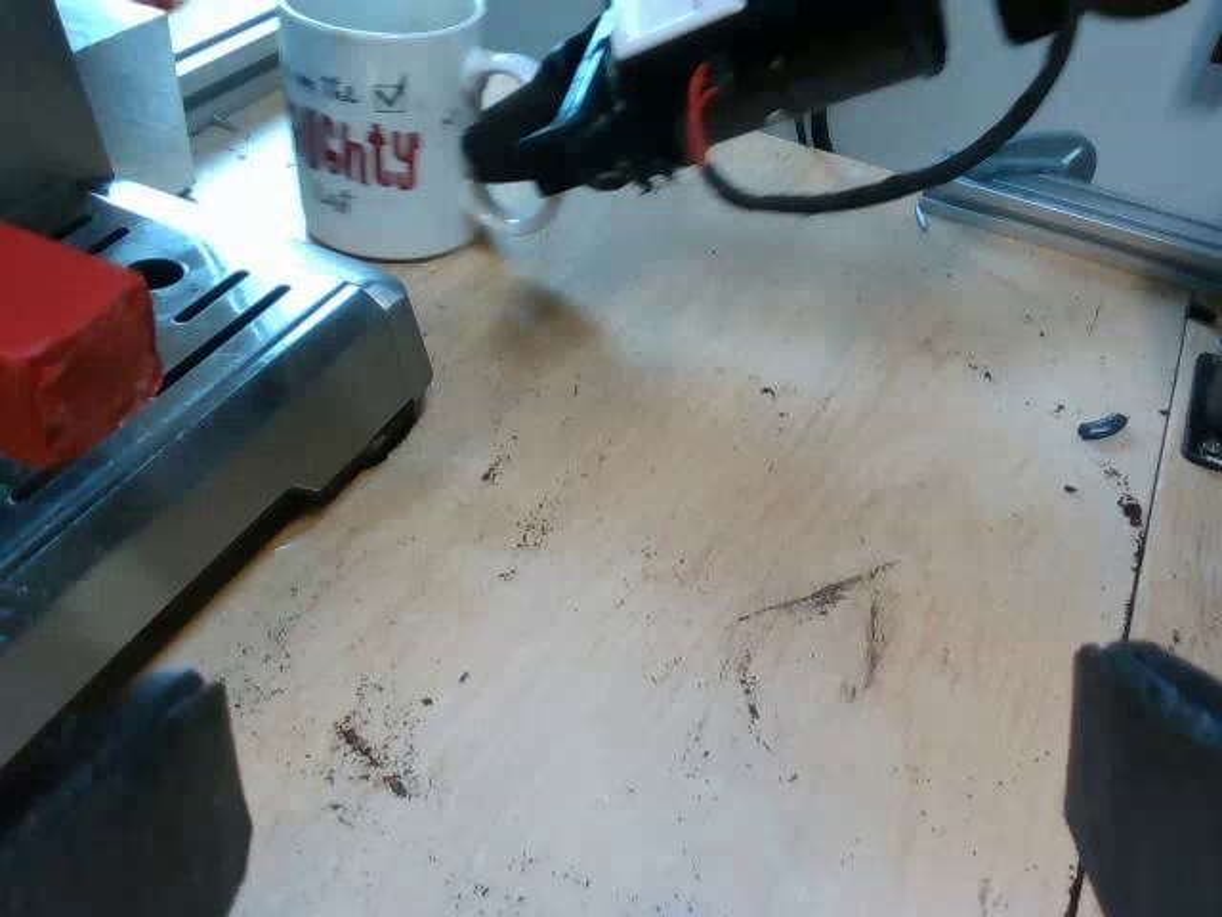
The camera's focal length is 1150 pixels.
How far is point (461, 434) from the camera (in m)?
0.414
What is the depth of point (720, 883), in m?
0.294
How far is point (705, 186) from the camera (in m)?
0.578
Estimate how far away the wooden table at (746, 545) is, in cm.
39.2
